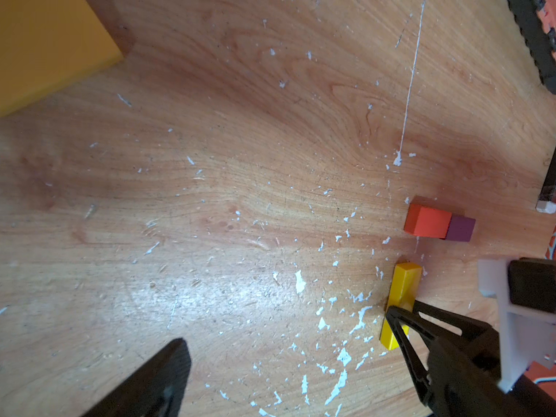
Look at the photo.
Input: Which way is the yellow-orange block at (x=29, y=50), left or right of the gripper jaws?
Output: left
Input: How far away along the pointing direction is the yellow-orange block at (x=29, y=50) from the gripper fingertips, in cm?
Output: 4.7
